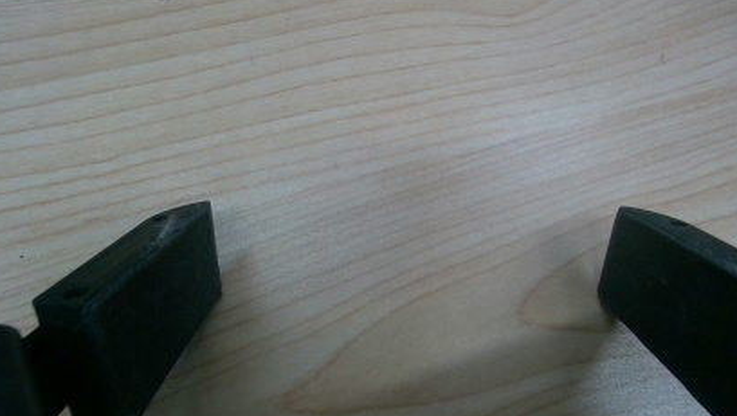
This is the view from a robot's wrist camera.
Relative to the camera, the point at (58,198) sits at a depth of 4.3 in.
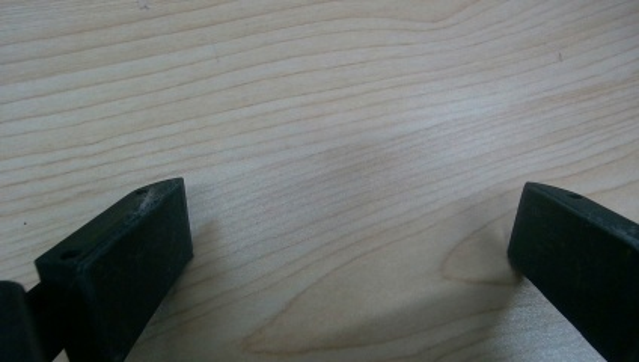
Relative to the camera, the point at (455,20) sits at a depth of 5.4 in.
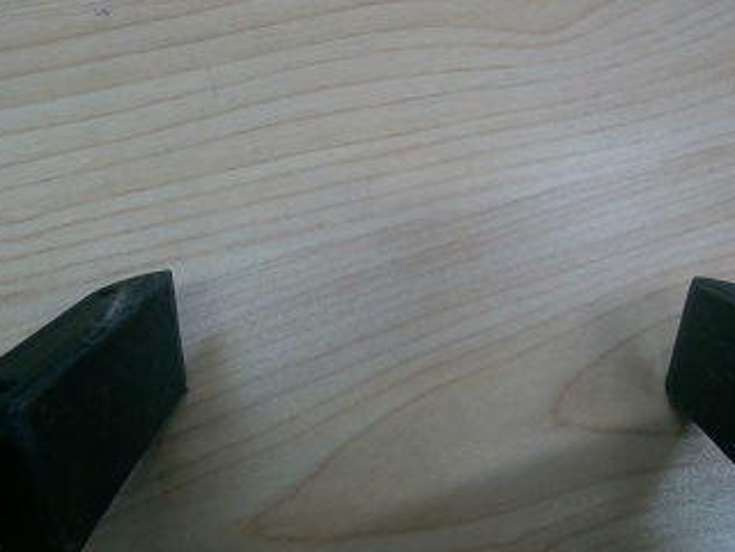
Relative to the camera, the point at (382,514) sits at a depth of 3.5 in.
